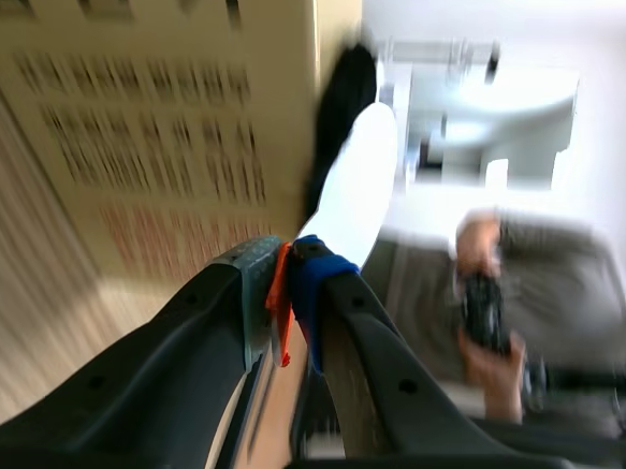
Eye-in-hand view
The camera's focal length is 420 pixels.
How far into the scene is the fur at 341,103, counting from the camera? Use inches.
5.2 inches

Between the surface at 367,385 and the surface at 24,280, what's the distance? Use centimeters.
15.0 centimeters

